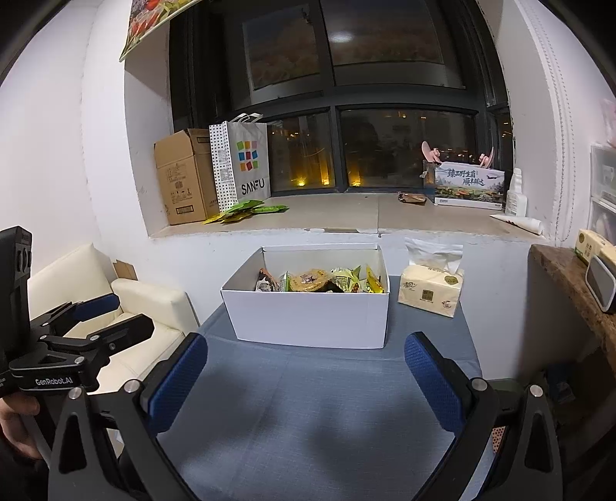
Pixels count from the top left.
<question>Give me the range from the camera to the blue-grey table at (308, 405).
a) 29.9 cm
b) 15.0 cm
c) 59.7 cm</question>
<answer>a</answer>
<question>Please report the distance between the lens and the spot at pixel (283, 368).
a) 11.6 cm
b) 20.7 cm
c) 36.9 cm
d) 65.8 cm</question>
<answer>c</answer>
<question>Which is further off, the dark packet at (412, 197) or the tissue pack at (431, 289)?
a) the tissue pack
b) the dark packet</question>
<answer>b</answer>
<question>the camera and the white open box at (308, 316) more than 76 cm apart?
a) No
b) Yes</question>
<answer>a</answer>
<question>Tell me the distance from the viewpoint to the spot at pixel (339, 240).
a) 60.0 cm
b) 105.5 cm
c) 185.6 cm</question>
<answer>a</answer>
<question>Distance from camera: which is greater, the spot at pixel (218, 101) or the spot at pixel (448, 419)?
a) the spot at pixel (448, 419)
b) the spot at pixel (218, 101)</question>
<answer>b</answer>
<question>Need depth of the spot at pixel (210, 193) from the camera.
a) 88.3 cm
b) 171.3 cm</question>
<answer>a</answer>
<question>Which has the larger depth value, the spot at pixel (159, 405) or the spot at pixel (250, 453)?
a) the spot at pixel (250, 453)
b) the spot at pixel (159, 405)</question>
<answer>a</answer>
